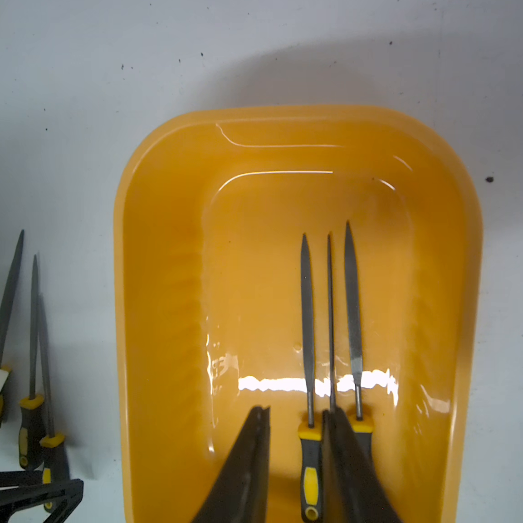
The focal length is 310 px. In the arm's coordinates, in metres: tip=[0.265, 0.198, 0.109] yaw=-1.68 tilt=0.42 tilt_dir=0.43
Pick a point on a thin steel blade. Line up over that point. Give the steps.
Thin steel blade: pixel (352, 286)
Spot straight below the gripper: (327, 317)
Error right in the image ≈ 0.016 m
Error up in the image ≈ 0.020 m
Image right, in the arm's axes = (cos(yaw), sin(yaw)) = (cos(-1.68), sin(-1.68)) = (-0.109, -0.994)
Image up, in the arm's axes = (-sin(yaw), cos(yaw)) = (0.994, -0.109)
Move = error right × image right + error up × image up = 0.016 × (-0.109, -0.994) + 0.020 × (0.994, -0.109) = (0.018, -0.018) m
Target = tip + move = (0.265, 0.198) + (0.018, -0.018) = (0.283, 0.180) m
Distance to move = √(0.018² + (-0.018)²) = 0.025 m
Lined up already (within 0.02 m)? 0.025 ≥ 0.02, so no
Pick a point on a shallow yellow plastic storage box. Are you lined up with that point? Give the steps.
Shallow yellow plastic storage box: pixel (234, 180)
Spot straight below the gripper: (327, 317)
Error right in the image ≈ -0.063 m
Error up in the image ≈ 0.082 m
Image right, in the arm's axes = (cos(yaw), sin(yaw)) = (cos(-1.68), sin(-1.68)) = (-0.109, -0.994)
Image up, in the arm's axes = (-sin(yaw), cos(yaw)) = (0.994, -0.109)
Move = error right × image right + error up × image up = -0.063 × (-0.109, -0.994) + 0.082 × (0.994, -0.109) = (0.088, 0.054) m
Target = tip + move = (0.265, 0.198) + (0.088, 0.054) = (0.353, 0.252) m
Distance to move = √(0.088² + 0.054²) = 0.103 m
Lined up (within 0.02 m)? 0.103 ≥ 0.02, so no
